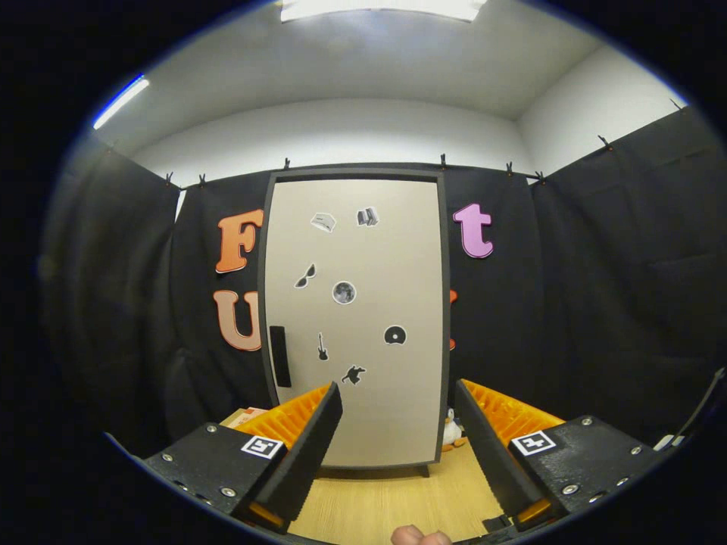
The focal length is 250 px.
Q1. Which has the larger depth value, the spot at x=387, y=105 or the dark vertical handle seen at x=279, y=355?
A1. spot at x=387, y=105

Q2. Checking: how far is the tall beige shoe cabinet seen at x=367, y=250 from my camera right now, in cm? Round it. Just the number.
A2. 43

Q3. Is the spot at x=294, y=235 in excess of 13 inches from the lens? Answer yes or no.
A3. yes

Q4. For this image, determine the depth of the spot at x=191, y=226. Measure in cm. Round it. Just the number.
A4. 106

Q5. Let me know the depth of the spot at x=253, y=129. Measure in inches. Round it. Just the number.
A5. 57

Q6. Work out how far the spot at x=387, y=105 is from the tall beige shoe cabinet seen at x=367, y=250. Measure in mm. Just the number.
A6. 1714

